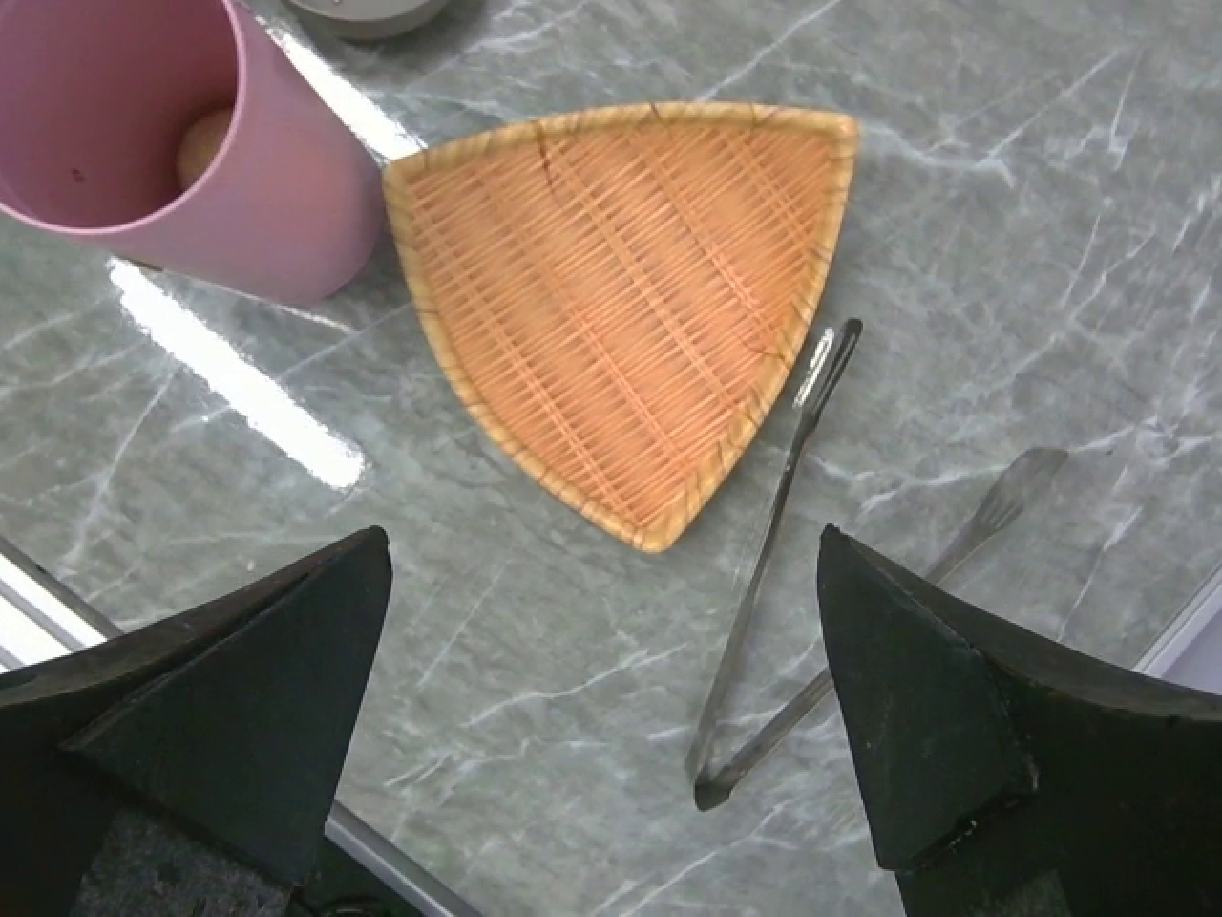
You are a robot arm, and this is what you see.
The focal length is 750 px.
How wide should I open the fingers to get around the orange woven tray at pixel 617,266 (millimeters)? 192mm.
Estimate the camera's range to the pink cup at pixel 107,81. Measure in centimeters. 31.0cm.
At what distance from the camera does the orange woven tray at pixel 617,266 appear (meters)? 0.399m.
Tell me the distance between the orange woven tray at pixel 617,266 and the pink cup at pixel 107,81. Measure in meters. 0.236m.
